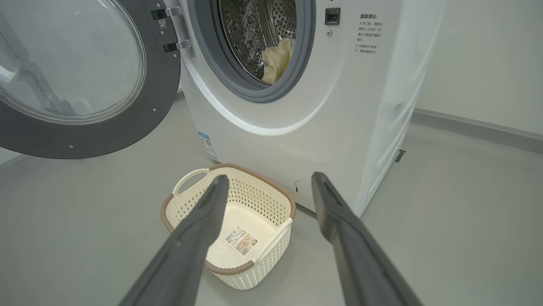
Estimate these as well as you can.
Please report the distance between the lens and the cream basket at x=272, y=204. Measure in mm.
Its depth is about 513 mm.
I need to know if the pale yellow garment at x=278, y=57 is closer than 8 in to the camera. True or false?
false
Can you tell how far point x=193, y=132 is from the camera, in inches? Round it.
Around 40 in.
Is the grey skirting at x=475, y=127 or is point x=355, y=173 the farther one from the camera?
The farther one is the grey skirting at x=475, y=127.
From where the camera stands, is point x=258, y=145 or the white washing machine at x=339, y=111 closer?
The white washing machine at x=339, y=111, I think.
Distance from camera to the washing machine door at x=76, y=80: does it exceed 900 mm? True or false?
false
